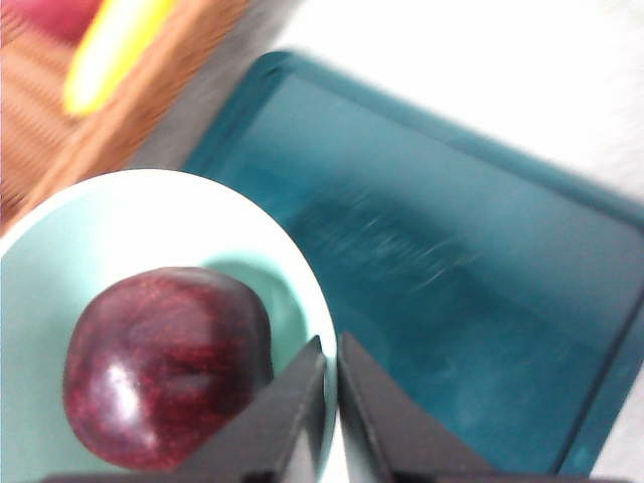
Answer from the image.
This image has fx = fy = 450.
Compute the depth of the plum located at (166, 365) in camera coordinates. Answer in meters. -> 0.118
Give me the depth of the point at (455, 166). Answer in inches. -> 10.0
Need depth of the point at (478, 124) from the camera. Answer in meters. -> 0.259
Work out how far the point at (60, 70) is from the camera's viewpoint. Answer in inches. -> 12.3
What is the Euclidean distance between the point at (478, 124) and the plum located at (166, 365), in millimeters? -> 214
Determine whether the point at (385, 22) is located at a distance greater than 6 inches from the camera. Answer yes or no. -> yes
